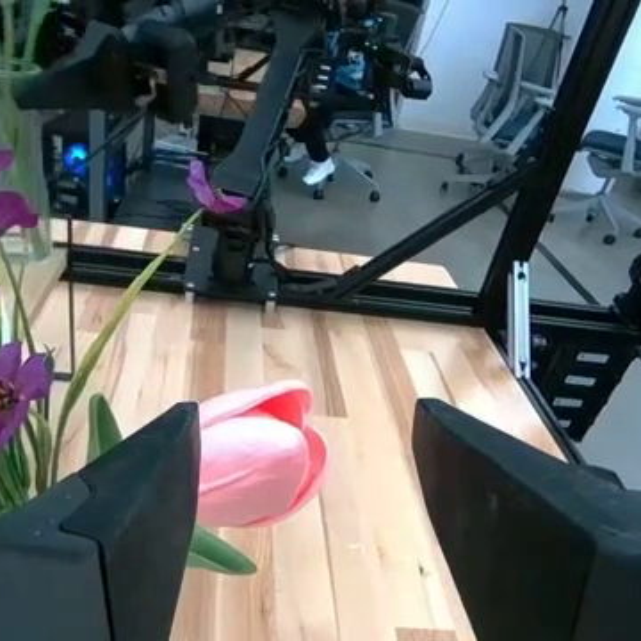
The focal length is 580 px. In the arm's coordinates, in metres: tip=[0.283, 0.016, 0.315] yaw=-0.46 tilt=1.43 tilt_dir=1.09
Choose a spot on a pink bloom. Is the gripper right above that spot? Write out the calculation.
Pink bloom: at (255, 465)
Going straight down, the gripper lands: below the picture
Error right in the picture ≈ -0.008 m
Error up in the picture ≈ 0.020 m
Picture right, in the arm's axes = (cos(yaw), sin(yaw)) = (cos(-0.46), sin(-0.46)) = (0.896, -0.444)
Picture up, in the arm's axes = (-sin(yaw), cos(yaw)) = (0.444, 0.896)
Move = error right × picture right + error up × picture up = -0.008 × (0.896, -0.444) + 0.020 × (0.444, 0.896) = (0.002, 0.021) m
Goal = tip + move = (0.283, 0.016) + (0.002, 0.021) = (0.285, 0.037) m
Length of the move = √(0.002² + 0.021²) = 0.021 m
Lined up (within 0.02 m)? 0.021 ≥ 0.02, so no
